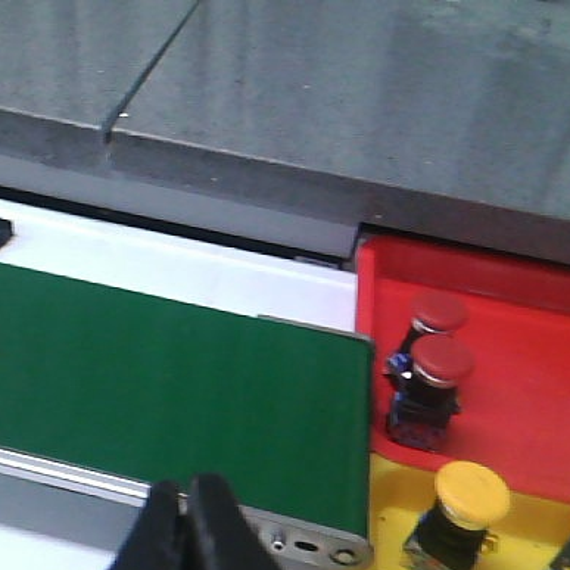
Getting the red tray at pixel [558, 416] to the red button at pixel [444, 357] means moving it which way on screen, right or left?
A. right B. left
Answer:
B. left
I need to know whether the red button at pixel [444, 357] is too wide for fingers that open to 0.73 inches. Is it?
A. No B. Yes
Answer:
B. Yes
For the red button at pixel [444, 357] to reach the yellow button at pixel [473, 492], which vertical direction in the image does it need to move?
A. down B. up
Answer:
A. down
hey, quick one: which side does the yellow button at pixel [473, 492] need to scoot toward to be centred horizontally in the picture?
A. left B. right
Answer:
A. left
